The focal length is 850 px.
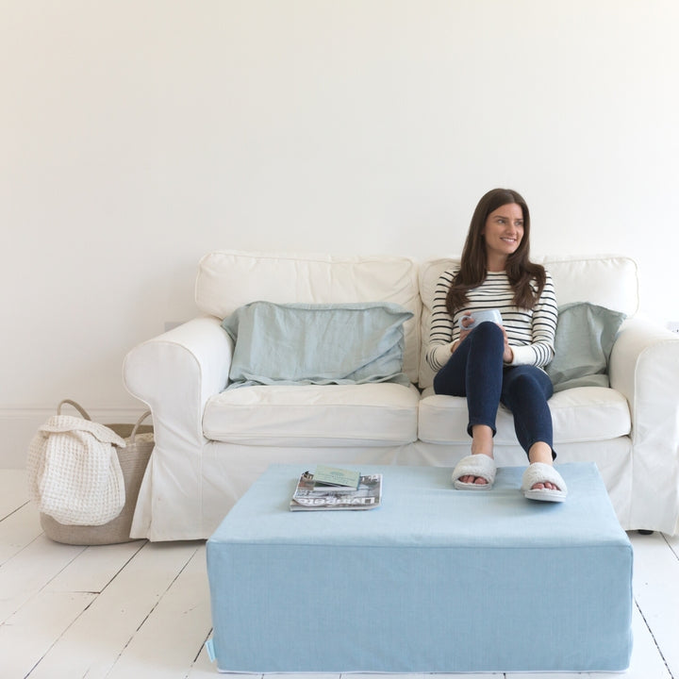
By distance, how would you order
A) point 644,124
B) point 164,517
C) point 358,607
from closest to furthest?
point 358,607 → point 164,517 → point 644,124

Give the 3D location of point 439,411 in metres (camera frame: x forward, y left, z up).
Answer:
(2.51, -0.30, -0.21)

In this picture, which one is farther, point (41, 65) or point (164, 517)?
point (41, 65)

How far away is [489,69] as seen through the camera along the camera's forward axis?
10.6 feet

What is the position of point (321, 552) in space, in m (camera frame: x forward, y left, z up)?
(1.79, 0.04, -0.45)

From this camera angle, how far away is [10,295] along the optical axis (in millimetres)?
3504

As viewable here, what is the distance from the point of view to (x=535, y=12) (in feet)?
10.4

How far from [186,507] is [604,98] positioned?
2140 millimetres

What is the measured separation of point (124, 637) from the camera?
200 centimetres

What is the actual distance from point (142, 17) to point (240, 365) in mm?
1484

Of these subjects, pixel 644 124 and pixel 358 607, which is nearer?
pixel 358 607

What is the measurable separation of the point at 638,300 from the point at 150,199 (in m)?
1.92

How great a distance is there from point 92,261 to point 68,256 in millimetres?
103

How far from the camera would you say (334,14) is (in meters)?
3.24

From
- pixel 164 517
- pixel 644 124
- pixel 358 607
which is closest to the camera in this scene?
pixel 358 607

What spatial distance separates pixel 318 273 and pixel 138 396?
2.97ft

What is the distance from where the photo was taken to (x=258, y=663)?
1838 mm

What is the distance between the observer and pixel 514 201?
2.86m

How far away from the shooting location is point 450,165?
3289 millimetres

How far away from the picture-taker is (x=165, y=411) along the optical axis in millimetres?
2527

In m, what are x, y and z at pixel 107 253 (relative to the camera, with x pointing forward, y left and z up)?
(3.46, 0.95, 0.35)

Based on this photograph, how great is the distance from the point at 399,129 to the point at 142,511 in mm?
1729

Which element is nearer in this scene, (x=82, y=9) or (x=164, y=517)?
(x=164, y=517)
